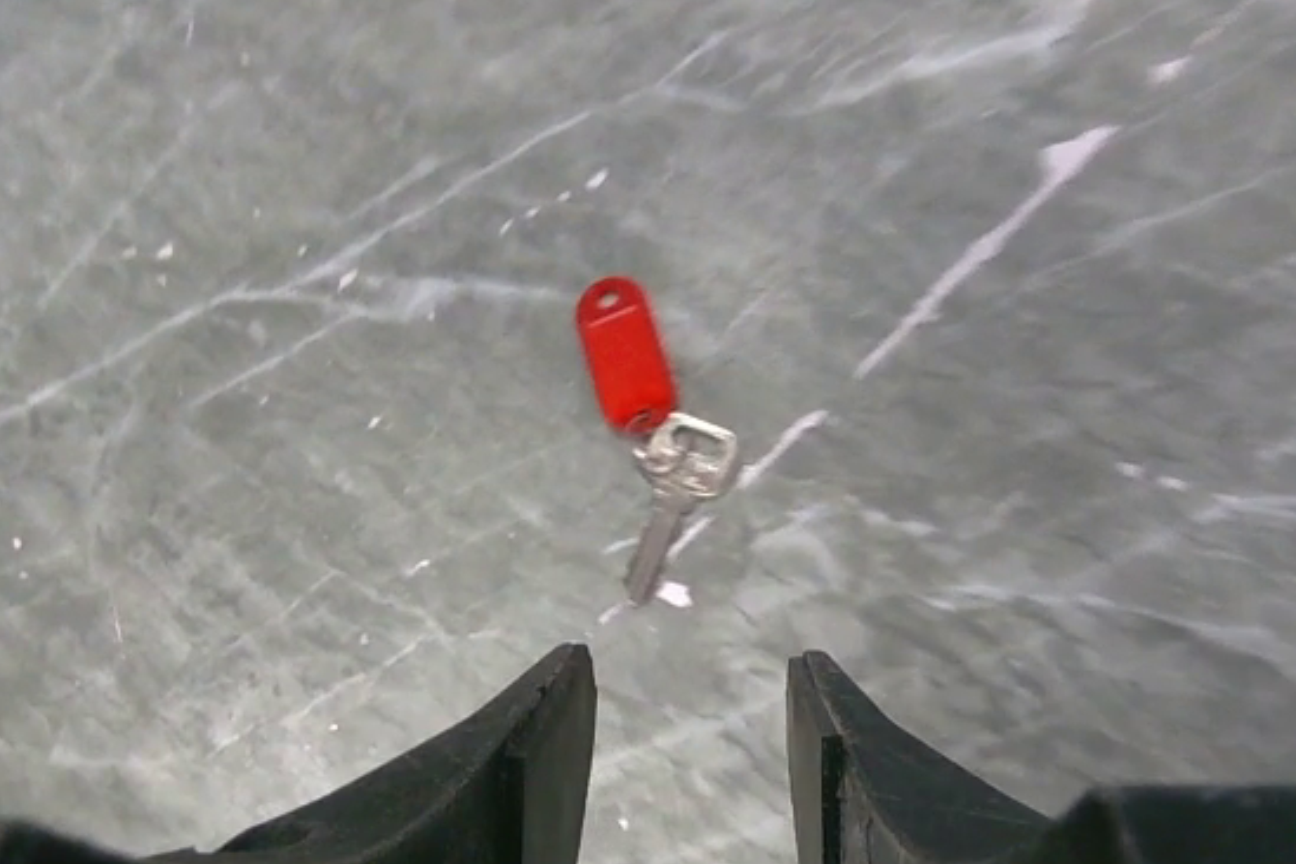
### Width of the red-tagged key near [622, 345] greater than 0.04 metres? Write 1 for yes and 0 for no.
0

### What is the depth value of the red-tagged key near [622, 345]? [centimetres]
About 26.0 centimetres

